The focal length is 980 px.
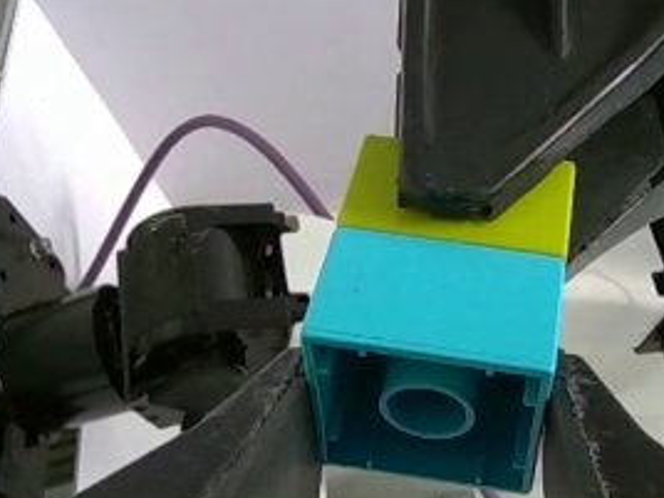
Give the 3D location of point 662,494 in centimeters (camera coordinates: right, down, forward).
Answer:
(3.0, 2.2, 8.5)

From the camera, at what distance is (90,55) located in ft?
2.348

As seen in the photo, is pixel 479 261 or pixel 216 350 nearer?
pixel 479 261

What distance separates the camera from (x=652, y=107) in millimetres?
198

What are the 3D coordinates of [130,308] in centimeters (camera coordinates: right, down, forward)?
(-8.8, 2.7, 44.7)

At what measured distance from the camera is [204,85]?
29.34 inches

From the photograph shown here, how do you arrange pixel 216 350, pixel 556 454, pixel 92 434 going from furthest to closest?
pixel 92 434 > pixel 216 350 > pixel 556 454

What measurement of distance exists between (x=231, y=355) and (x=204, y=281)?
0.113ft

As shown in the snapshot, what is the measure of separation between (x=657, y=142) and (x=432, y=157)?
0.267 feet

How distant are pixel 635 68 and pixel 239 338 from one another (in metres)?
0.309

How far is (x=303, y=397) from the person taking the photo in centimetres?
12.9

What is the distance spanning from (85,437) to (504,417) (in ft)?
1.531

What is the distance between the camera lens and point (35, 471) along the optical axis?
1.611ft

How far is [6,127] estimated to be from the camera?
585 mm

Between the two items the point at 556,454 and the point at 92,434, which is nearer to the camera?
the point at 556,454

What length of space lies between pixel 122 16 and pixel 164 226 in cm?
29.3

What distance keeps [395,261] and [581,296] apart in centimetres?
35.8

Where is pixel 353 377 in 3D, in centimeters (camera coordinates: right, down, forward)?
(0.3, 1.9, 14.1)

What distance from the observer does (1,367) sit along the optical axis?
0.471 meters

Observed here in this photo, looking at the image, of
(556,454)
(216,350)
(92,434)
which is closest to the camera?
(556,454)

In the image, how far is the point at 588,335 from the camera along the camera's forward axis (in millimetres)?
492

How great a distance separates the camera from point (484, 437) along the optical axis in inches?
5.53
